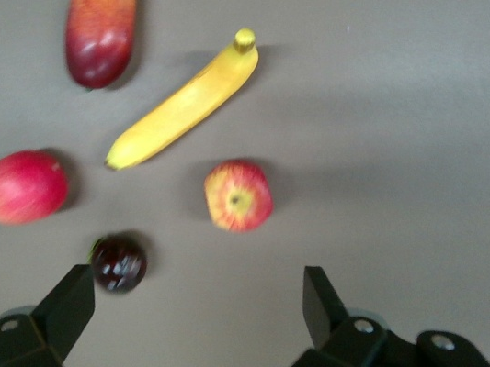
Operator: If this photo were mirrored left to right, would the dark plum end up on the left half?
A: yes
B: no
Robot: B
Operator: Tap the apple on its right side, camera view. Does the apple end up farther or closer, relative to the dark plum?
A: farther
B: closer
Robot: B
